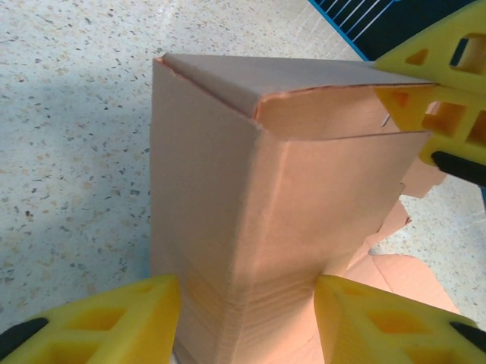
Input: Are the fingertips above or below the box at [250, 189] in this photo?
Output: below
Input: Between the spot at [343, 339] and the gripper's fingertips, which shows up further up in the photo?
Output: the gripper's fingertips
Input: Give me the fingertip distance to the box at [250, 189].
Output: 4.8cm
